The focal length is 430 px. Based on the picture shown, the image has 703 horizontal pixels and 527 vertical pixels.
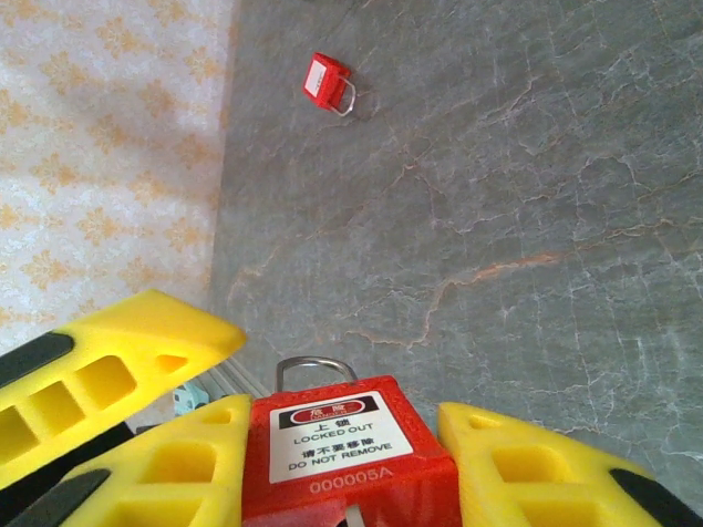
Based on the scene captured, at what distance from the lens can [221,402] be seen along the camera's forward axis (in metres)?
0.087

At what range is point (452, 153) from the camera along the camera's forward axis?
0.276m

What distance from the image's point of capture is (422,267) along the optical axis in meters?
0.293

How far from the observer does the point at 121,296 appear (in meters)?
0.694

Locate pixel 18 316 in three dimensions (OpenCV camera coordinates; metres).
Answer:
(-0.478, 0.075, 0.621)

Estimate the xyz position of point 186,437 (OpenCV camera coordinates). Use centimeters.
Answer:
(-2.8, 3.0, 7.4)

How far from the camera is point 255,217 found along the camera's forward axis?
54.9 cm

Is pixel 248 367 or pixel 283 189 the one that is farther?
pixel 248 367

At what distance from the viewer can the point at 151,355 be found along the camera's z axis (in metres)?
0.102

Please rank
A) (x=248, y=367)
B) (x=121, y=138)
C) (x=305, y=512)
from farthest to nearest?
1. (x=121, y=138)
2. (x=248, y=367)
3. (x=305, y=512)

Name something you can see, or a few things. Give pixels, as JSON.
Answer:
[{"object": "steel shackle", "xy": [316, 370]}]

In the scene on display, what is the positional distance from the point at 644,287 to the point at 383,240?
0.182 metres

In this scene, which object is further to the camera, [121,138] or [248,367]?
[121,138]

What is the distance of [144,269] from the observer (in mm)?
708

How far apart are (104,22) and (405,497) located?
0.774 m

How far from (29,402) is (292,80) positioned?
0.453 meters

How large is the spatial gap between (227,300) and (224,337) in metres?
0.528

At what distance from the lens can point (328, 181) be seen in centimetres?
40.3
